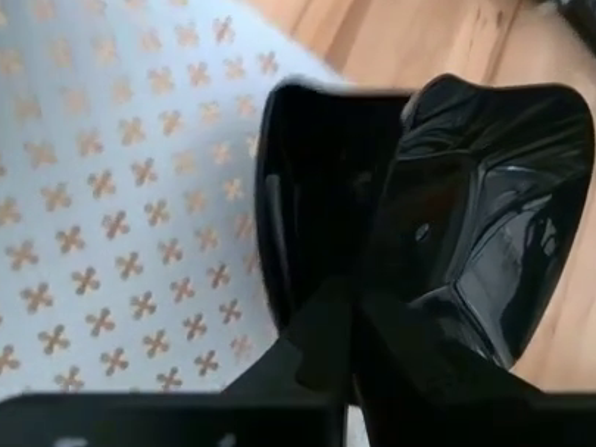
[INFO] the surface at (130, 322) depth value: 12.6 cm
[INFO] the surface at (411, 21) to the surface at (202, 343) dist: 30.7 cm
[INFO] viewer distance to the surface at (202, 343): 13.6 cm
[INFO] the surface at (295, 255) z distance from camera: 11.8 cm
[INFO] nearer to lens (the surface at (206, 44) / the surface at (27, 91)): The surface at (27, 91)
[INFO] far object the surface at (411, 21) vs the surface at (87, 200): The surface at (411, 21)
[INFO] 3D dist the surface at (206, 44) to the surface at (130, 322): 8.0 cm
